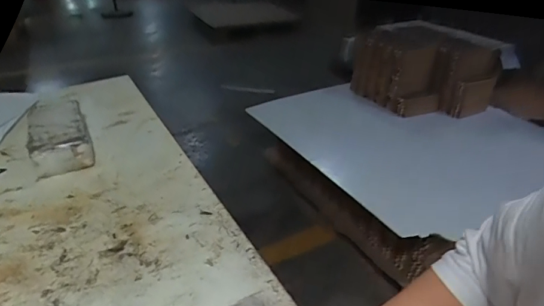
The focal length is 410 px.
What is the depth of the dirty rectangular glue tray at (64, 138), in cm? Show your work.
Edge pixels: (47, 101), (64, 173)
Real size ≈ 15.1 cm
Size in the image = √((64 − 47)² + (173 − 101)²) = 74 px
Distance from the camera = focal length × real size / size in the image = 410 × 15.1 / 74 = 83.7 cm
